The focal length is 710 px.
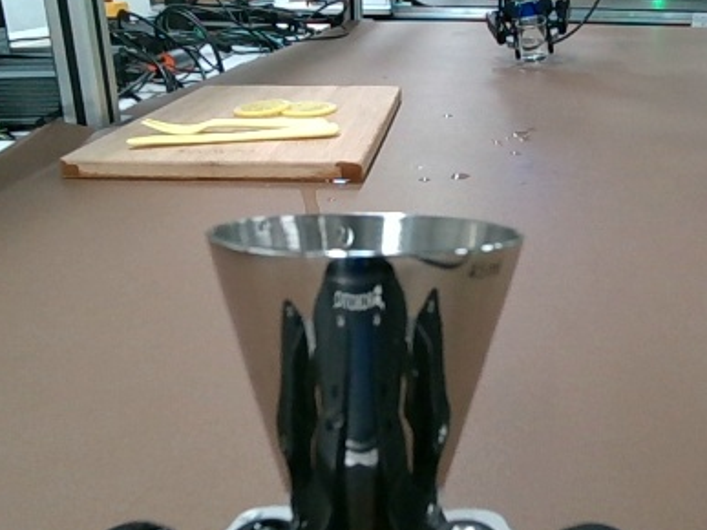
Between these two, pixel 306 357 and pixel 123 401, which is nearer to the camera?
pixel 306 357

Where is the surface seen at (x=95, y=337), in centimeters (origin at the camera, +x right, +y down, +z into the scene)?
(-11.8, 3.3, 34.2)

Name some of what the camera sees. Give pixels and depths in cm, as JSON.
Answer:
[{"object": "shiny metal cone-shaped cup", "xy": [364, 326], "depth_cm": 10.1}]

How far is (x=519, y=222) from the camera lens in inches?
18.05

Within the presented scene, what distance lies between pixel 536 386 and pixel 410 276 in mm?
206

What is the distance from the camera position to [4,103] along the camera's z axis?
28.63 inches

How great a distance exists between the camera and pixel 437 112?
2.501 feet

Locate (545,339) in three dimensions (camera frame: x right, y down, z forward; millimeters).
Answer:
(89, 34, 323)

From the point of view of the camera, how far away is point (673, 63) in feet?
3.56

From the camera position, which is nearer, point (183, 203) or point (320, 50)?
point (183, 203)

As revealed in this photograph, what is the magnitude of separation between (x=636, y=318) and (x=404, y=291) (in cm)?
27.0

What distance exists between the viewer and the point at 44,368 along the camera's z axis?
0.32m

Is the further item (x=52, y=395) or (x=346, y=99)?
(x=346, y=99)

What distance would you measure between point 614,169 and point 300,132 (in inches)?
10.42

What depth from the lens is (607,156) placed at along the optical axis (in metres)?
0.60

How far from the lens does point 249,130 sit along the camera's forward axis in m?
0.62

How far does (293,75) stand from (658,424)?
84.7cm

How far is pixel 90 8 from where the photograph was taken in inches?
25.74
